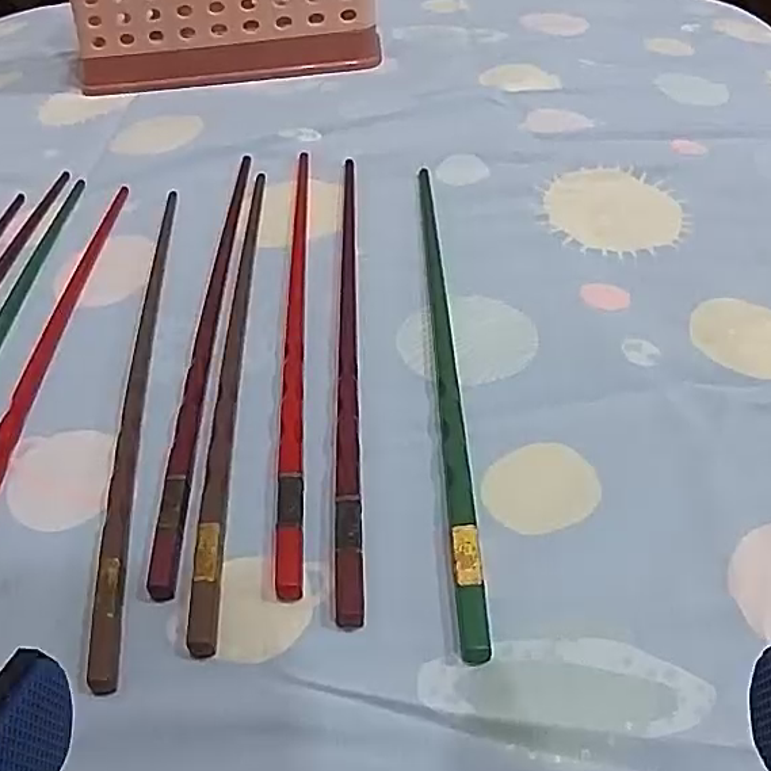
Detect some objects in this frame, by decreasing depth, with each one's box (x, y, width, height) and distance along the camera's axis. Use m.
- red chopstick: [274, 153, 35, 449], 0.233 m
- red chopstick: [146, 156, 106, 446], 0.226 m
- red chopstick: [333, 159, 33, 471], 0.221 m
- green chopstick: [419, 168, 73, 496], 0.213 m
- brown chopstick: [187, 173, 77, 486], 0.212 m
- brown chopstick: [84, 191, 94, 504], 0.203 m

